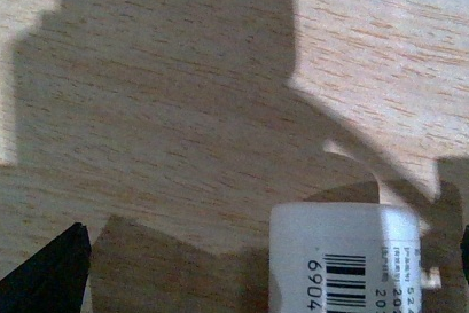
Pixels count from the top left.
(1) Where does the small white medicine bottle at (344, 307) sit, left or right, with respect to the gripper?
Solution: The small white medicine bottle at (344, 307)? right.
